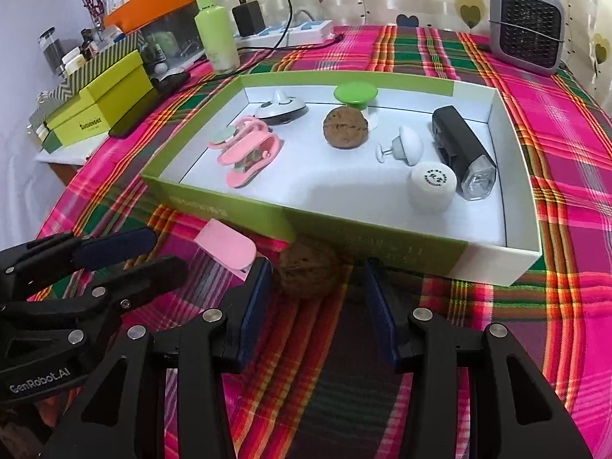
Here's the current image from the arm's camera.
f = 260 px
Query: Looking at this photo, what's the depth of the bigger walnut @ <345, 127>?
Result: I'd estimate 17.0 cm.
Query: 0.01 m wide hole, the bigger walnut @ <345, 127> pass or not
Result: Nope
